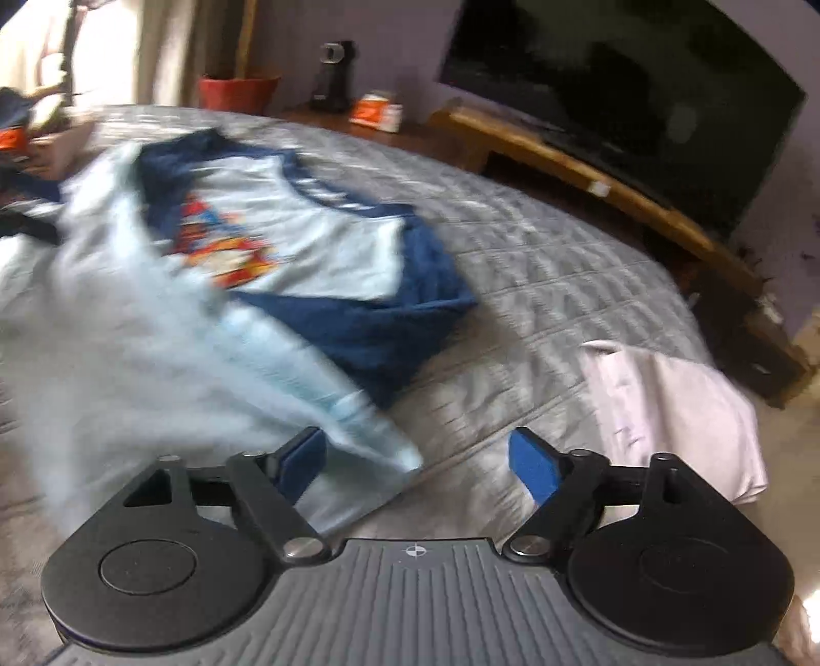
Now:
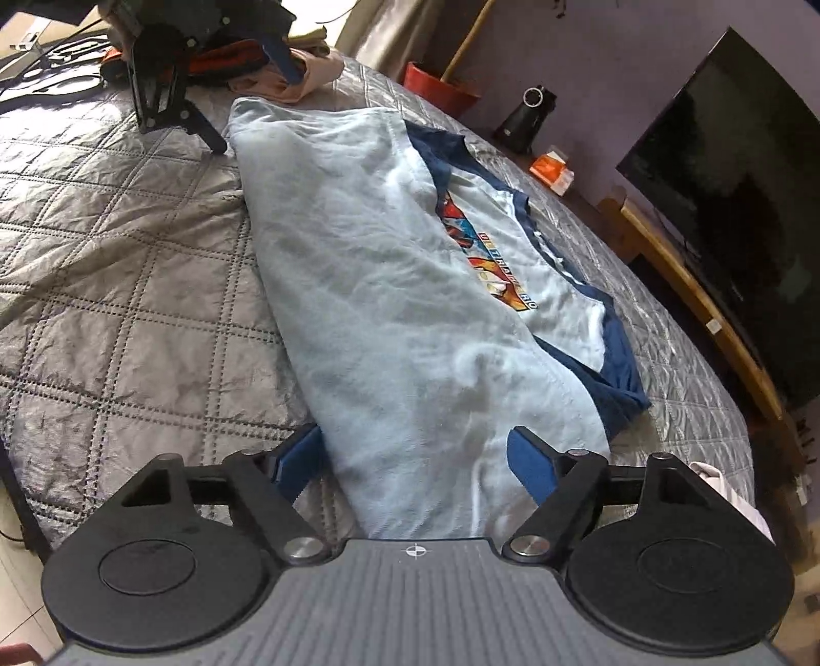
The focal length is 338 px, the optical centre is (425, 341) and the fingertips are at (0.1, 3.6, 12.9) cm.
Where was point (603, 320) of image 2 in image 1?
[402, 233]
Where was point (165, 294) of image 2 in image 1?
out of view
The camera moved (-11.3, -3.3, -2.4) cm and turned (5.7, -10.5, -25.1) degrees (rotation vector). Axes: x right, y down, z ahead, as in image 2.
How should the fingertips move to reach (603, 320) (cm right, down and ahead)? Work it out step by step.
Match in image 1: (402, 233)
Lens distortion: too large to triangulate
Depth by eye ≈ 29.7 cm
Right of the camera ≈ 17.5 cm
Down from the camera ≈ -2.0 cm
Offset = (right, down, depth) - fingertips = (17.5, -2.0, 29.7) - (0.1, 3.6, 12.9) = (17.4, -5.6, 16.8) cm
Between the fingers? no
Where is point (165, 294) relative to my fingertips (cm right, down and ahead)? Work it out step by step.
Match in image 1: out of view, so can't triangulate
Depth by eye ≈ 13.6 cm
Right of the camera ≈ -13.4 cm
Down from the camera ≈ -2.4 cm
Offset = (right, down, depth) - fingertips = (-13.4, -2.4, 13.6) - (0.1, 3.6, 12.9) = (-13.5, -6.0, 0.7) cm
Between the fingers? no
